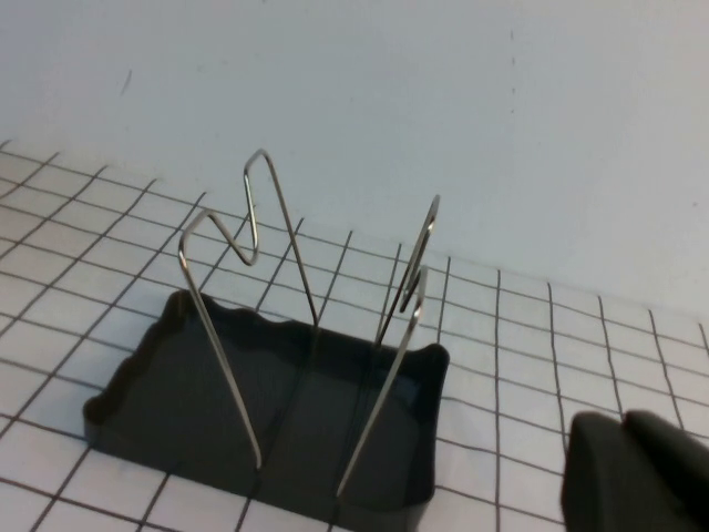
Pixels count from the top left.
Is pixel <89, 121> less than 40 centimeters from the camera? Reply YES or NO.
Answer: NO.
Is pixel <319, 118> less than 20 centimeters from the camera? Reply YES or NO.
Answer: NO.
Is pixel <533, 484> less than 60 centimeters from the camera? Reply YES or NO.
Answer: YES.
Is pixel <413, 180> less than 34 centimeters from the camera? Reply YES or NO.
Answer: NO.
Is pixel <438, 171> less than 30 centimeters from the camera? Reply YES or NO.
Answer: NO.
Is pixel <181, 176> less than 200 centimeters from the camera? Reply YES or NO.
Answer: YES.
